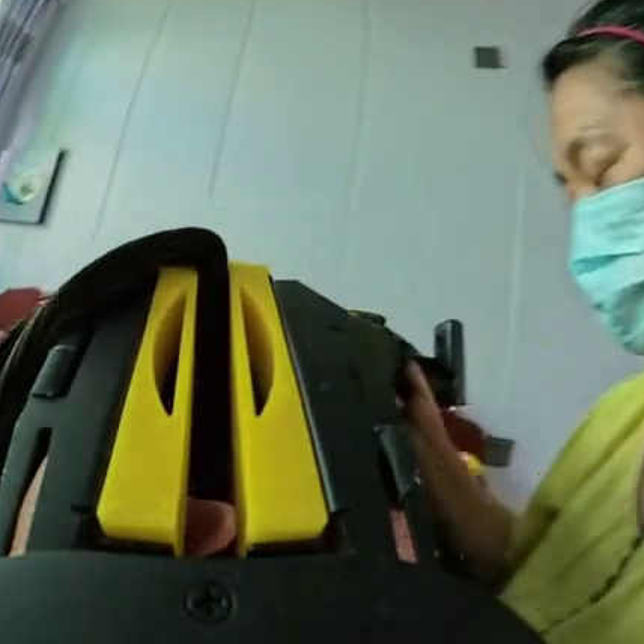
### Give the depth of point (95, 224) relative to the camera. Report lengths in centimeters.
167.1 cm.

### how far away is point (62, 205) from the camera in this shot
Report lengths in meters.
Close to 1.716 m.

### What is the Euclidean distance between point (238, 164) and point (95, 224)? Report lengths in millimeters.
The distance is about 724 mm.

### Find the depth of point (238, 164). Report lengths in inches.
About 61.6 in from the camera.

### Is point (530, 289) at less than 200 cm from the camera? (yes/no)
yes

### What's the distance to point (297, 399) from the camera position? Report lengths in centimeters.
I'd estimate 8.5 cm.

